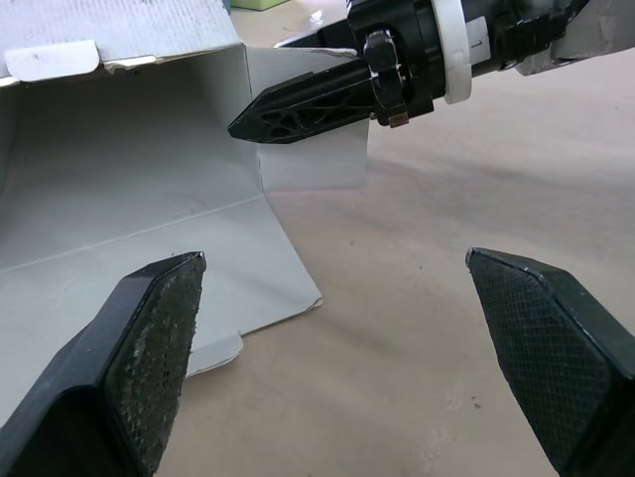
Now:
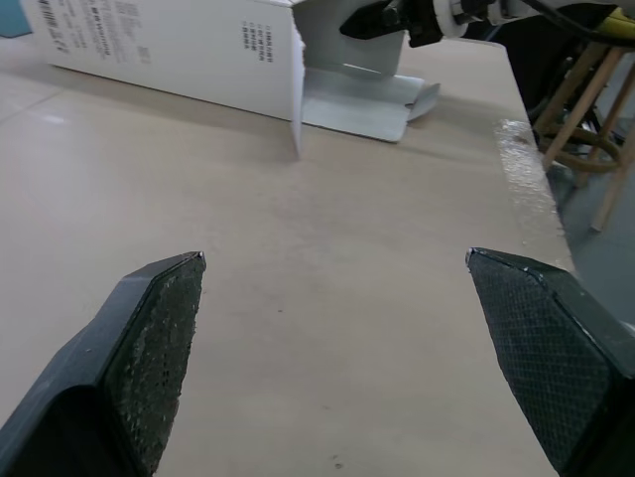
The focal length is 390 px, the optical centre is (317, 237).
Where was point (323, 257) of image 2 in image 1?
[461, 227]
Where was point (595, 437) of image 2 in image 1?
on the gripper
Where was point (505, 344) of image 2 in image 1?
on the gripper
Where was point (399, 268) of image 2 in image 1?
[540, 244]
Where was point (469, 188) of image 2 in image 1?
[624, 174]
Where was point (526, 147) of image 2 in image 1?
out of view
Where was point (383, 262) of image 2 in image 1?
[523, 237]
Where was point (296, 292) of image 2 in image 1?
[434, 254]
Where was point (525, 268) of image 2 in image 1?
on the gripper
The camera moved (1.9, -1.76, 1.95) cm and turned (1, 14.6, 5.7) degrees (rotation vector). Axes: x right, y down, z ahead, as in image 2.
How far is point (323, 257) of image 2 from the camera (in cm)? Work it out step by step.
In image 1: (461, 227)
Lens distortion: small
Without the rotation = (461, 227) rotated by (-1, -14.6, -5.7) degrees = (355, 226)
Disparity in x = 355 - 323 = 32 px
Pixels from centre = 355 - 317 = 38 px
Depth = (focal length * move right - pixels from centre * move ahead) / disparity = (390 * 1.9 - 38 * 1.95) / 32 = (741 - 74.1) / 32 = 666.9 / 32 = 20.8 cm
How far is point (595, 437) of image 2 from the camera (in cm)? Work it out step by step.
In image 1: it moves with the camera, so can't triangulate
Depth by eye: about 5.9 cm
